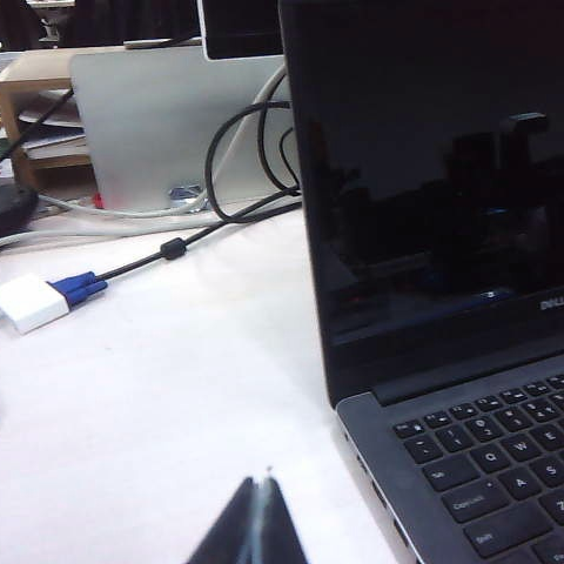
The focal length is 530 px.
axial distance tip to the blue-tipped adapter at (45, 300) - 284 millimeters
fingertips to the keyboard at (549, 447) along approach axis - 137 millimeters
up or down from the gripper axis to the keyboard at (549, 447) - down
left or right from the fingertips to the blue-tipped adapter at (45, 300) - left
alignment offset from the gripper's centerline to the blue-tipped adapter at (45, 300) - left by 197 millimeters / down by 130 millimeters
